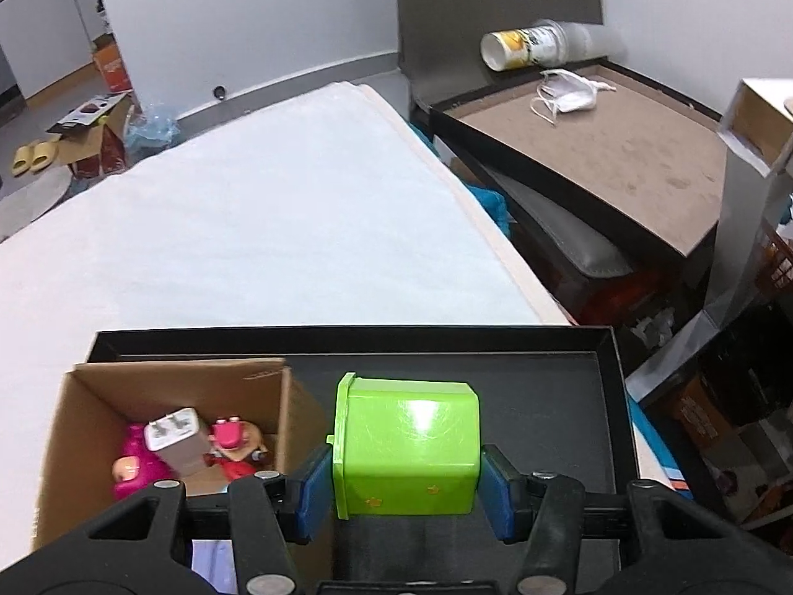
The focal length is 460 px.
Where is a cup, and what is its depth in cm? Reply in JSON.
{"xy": [525, 46], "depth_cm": 53.4}
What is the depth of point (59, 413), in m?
0.206
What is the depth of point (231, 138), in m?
0.478
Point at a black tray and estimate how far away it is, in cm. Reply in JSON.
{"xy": [556, 424], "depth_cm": 29.0}
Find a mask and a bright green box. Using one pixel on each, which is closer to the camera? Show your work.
Mask: pixel (569, 95), depth: about 52.4 cm
Bright green box: pixel (407, 444), depth: about 12.6 cm
Compare the depths: 12.6 < 52.4
Closer to the camera: bright green box
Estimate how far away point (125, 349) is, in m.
0.323
